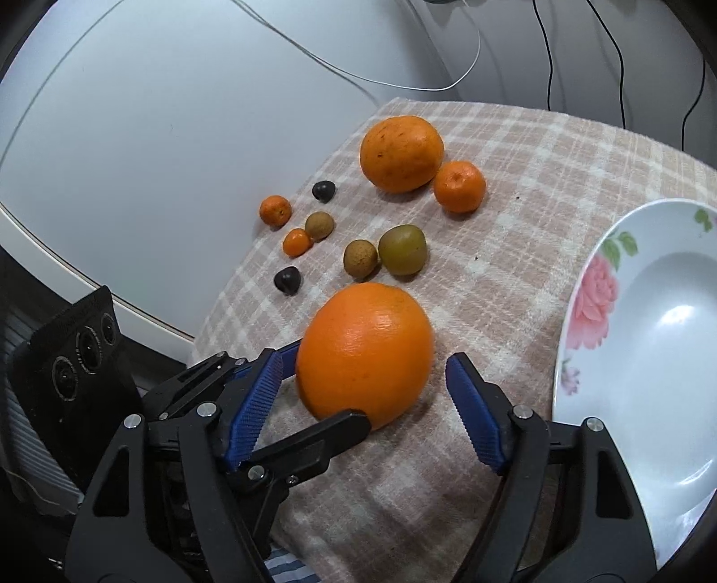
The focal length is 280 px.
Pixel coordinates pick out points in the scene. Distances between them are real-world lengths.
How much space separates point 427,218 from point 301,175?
0.229 m

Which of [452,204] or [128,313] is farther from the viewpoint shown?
[128,313]

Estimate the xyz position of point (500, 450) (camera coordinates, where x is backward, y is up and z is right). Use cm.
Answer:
(-6.0, -4.6, 4.0)

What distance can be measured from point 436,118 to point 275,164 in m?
0.220

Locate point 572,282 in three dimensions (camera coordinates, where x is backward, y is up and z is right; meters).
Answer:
(-0.127, 0.002, 0.125)

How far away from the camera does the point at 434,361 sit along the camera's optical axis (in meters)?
0.157

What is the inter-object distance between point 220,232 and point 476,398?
0.359 m

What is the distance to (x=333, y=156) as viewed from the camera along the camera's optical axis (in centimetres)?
37.4

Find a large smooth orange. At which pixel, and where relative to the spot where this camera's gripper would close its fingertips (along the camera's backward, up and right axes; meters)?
(365, 352), offset (0.020, 0.009, 0.001)

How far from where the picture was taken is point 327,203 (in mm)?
315

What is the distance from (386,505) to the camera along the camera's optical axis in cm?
12.6

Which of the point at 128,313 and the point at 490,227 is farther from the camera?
the point at 128,313

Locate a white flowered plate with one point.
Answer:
[650, 359]

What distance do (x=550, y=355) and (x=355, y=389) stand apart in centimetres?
10.5

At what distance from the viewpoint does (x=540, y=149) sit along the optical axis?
182mm

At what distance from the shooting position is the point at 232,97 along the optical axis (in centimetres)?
26.2

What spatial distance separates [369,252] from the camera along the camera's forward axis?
207mm

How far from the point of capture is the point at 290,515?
15.3cm

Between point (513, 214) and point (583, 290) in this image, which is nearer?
point (583, 290)
